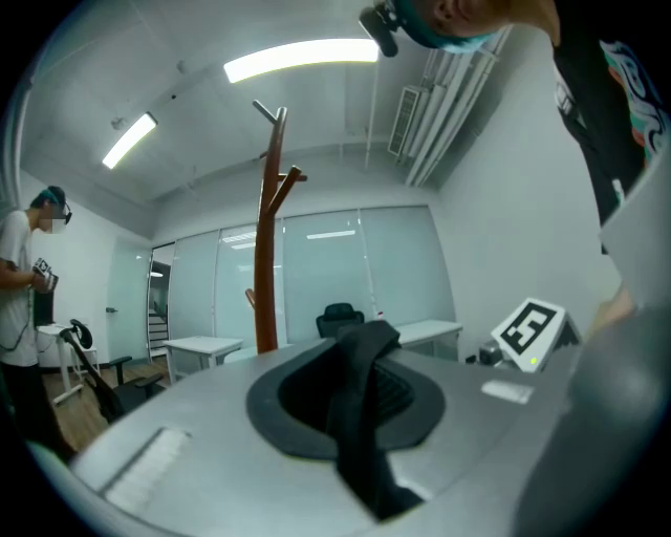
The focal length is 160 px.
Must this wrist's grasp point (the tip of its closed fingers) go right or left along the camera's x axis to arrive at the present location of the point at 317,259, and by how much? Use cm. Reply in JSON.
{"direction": "left", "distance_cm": 26.6}

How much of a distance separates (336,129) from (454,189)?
6.357ft

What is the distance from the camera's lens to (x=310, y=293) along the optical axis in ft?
6.363

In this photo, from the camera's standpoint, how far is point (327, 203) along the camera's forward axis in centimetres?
225.0

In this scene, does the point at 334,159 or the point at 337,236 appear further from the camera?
the point at 334,159

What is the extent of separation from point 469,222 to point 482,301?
1.039 m

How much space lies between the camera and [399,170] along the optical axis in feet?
7.897

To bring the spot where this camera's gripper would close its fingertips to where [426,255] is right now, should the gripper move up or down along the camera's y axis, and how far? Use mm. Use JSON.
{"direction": "up", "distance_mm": 174}

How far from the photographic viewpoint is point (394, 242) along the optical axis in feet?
6.875

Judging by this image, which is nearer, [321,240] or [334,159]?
[321,240]

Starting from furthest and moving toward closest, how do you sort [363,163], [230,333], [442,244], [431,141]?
[363,163] > [442,244] > [230,333] > [431,141]

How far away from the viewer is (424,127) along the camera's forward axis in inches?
53.82

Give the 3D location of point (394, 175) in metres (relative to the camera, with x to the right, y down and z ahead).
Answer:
(0.971, -1.486, 2.376)

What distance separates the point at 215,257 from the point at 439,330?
3002 millimetres

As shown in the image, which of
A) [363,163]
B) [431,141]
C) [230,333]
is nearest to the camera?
[431,141]

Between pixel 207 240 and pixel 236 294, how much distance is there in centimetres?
111.7

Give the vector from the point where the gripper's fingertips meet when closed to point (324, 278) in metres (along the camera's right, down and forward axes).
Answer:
(-0.165, 0.130, 1.876)

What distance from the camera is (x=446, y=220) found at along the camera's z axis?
2.174 m

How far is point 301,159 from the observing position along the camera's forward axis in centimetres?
247.6

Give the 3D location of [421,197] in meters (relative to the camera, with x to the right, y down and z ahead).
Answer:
(1.373, -1.072, 2.272)

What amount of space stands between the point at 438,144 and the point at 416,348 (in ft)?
8.405

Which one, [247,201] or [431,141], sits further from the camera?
[247,201]

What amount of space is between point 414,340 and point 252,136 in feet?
10.327

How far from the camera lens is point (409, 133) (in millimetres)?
1552

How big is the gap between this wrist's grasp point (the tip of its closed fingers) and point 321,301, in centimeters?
186.4

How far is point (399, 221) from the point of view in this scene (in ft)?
7.134

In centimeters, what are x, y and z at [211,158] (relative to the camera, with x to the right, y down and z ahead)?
(-204.4, -171.3, 188.6)
